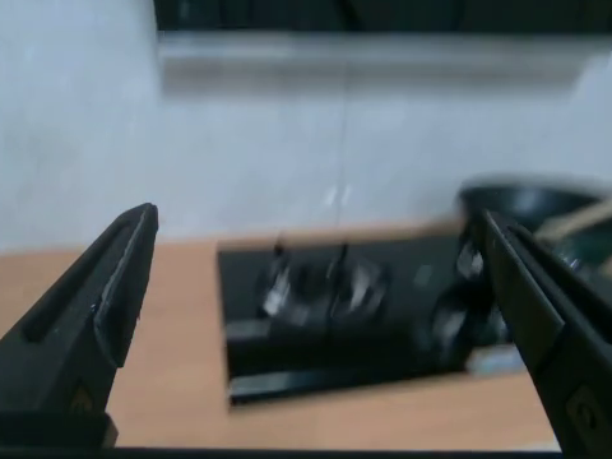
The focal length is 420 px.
Measure how far point (x=583, y=41) and point (x=27, y=63) are from each other. I need it in cm. Answer in JSON.
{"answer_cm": 98.1}
Measure how far point (x=352, y=63) and point (x=404, y=376) are from each other. I need it in cm. Answer in JSON.
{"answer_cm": 54.8}
Measure how far point (x=47, y=259) and point (x=546, y=109) are from each other. I need it in cm. Answer in JSON.
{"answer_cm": 108.2}
I want to know how far point (x=583, y=41) is from the camera. I need it in cm. Answer in JSON.
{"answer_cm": 77.7}
Looking at this photo, what's the depth of point (x=426, y=429) in cm? Answer in JSON.
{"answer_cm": 45.8}
From the camera's point of view, is point (x=404, y=376) or point (x=352, y=63) farther away? Answer in JSON.
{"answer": "point (x=352, y=63)"}
Depth estimate for point (x=27, y=63), please. I need it in cm. Answer in JSON.
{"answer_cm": 68.4}
Tell me: point (x=546, y=109) or point (x=47, y=259), which is nearer the camera? Answer in JSON.
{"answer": "point (x=47, y=259)"}
